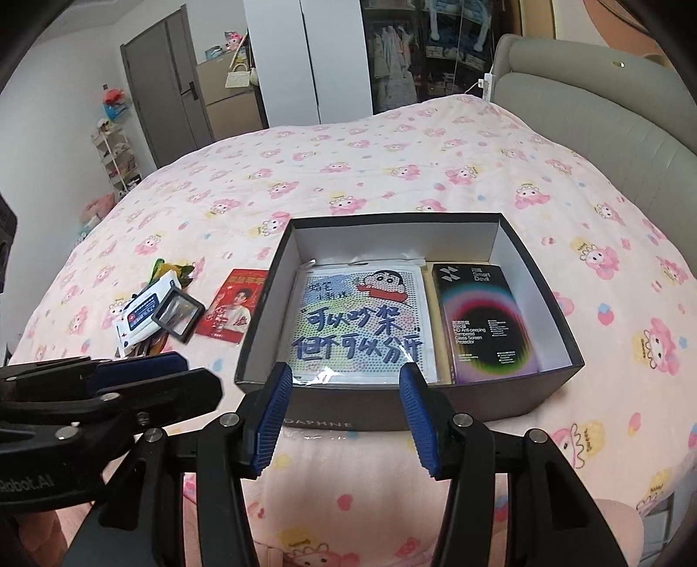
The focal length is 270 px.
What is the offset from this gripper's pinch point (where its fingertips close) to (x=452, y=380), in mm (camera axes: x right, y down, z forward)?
(106, 44, 112)

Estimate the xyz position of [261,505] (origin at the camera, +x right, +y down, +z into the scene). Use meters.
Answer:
(-0.092, 0.227, 0.219)

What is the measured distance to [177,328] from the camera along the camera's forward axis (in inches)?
14.55

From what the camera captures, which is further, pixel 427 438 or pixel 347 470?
pixel 347 470

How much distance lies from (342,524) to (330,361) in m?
0.179

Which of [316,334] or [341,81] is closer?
[316,334]

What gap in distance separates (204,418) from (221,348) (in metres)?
0.100

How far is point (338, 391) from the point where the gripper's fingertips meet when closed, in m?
0.063

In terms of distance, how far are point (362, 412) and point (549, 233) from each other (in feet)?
1.380

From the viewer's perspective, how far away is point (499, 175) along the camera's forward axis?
0.497 meters

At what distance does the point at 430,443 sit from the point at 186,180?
3.603 ft

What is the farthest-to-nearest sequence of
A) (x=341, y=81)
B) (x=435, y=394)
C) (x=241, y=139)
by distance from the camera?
(x=341, y=81) → (x=241, y=139) → (x=435, y=394)

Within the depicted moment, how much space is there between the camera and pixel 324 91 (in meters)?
1.466

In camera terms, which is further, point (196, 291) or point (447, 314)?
point (196, 291)

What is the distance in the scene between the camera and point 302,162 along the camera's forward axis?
73.6 centimetres

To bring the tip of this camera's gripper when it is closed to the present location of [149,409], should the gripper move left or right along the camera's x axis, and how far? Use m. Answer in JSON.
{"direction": "left", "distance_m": 0.068}

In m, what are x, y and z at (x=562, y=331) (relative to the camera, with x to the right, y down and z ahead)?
(0.207, 0.032, 0.193)

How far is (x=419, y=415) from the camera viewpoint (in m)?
0.086

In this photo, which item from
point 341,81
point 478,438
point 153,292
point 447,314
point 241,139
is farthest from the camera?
point 341,81

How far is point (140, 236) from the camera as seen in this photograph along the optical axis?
58.8 centimetres

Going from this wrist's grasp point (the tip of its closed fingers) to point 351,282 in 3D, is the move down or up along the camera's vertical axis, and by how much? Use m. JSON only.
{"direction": "up", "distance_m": 0.057}

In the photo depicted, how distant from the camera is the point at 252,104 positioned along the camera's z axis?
1.547 metres

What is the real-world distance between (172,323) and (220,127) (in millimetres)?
2067

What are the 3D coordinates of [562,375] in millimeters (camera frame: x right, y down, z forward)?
(186, 66, 166)

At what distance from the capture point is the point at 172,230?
0.571 meters

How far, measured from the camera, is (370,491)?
218 mm

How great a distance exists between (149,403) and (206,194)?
0.771 m
